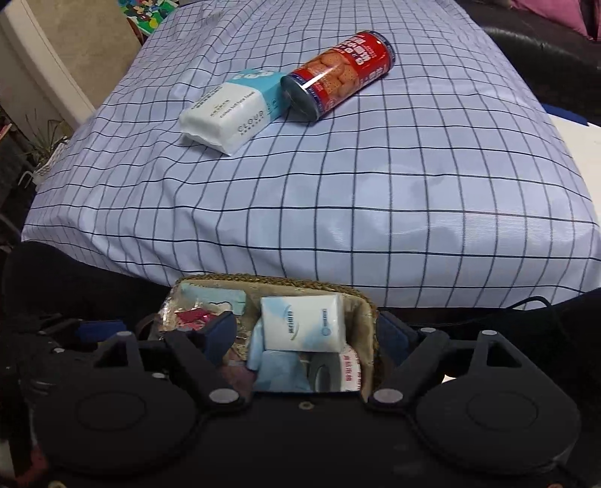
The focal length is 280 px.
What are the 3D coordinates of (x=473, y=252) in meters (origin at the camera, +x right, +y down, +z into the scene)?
(0.153, 0.005, 0.228)

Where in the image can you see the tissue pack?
(302, 326)

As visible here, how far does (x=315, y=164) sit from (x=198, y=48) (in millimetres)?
454

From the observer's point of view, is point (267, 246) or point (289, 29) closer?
point (267, 246)

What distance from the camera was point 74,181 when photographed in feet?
1.158

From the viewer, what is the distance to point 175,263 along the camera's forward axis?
0.317 meters

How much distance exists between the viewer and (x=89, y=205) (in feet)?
1.118

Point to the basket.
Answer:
(368, 312)

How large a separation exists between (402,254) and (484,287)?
10.1 centimetres

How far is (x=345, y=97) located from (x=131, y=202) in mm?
324

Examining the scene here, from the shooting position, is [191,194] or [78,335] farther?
[191,194]

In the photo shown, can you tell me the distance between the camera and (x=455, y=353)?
0.079 m

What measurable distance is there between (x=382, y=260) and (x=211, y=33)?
59.8 centimetres

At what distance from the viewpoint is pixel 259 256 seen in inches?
11.13

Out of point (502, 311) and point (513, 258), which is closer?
point (513, 258)

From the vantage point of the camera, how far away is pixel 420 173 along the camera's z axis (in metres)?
0.253

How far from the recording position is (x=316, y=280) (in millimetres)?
275

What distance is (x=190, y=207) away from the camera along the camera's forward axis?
0.296m

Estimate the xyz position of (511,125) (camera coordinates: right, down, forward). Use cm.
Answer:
(25.1, -15.1, 25.4)
